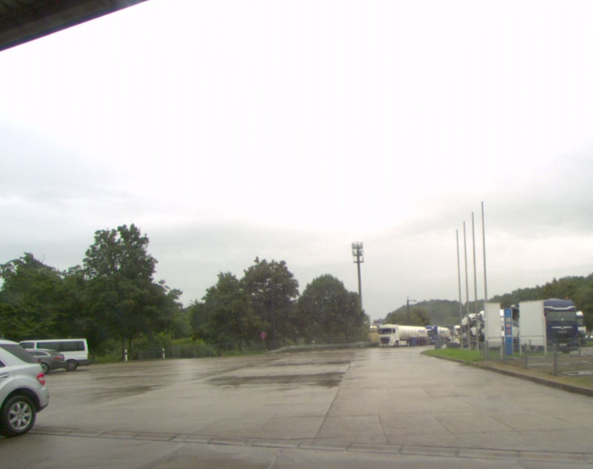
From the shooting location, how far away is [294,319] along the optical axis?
6026 centimetres

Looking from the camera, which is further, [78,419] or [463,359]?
[463,359]

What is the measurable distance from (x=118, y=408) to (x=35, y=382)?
324 cm

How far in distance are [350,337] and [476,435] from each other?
65.1 metres

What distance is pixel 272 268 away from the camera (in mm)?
64450

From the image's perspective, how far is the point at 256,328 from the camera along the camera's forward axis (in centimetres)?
5537

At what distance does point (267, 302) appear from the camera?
63527 mm

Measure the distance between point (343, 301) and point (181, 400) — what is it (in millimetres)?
52406

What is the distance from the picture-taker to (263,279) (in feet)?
201

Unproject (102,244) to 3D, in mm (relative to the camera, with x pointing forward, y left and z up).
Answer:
(47829, 17964, -1389)

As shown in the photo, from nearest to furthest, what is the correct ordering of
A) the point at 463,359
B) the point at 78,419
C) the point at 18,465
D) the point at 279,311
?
1. the point at 18,465
2. the point at 78,419
3. the point at 463,359
4. the point at 279,311

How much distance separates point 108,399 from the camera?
14126 mm

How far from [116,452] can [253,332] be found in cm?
4987

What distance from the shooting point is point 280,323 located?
5950cm

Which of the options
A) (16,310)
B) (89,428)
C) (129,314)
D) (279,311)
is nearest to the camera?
(89,428)

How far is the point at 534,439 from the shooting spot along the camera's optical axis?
19.4 ft

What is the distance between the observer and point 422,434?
679 centimetres

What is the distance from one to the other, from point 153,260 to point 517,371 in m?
39.5

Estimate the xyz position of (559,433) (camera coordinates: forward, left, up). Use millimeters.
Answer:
(6138, -4158, -3053)

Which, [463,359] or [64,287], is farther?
[64,287]

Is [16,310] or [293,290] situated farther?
[293,290]

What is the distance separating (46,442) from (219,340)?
165 feet

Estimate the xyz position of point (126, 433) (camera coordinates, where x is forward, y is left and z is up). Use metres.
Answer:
(8.39, 3.10, -3.65)
